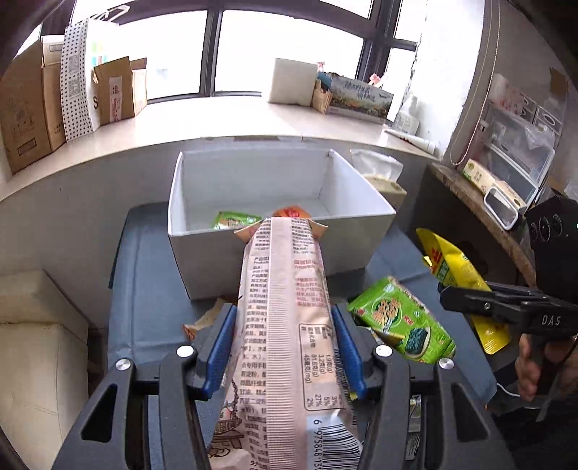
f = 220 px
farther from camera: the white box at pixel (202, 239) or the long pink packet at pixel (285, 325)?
white box
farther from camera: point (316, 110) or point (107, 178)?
point (316, 110)
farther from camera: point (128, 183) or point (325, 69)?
point (325, 69)
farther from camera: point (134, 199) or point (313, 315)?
point (134, 199)
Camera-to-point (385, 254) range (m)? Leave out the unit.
0.397
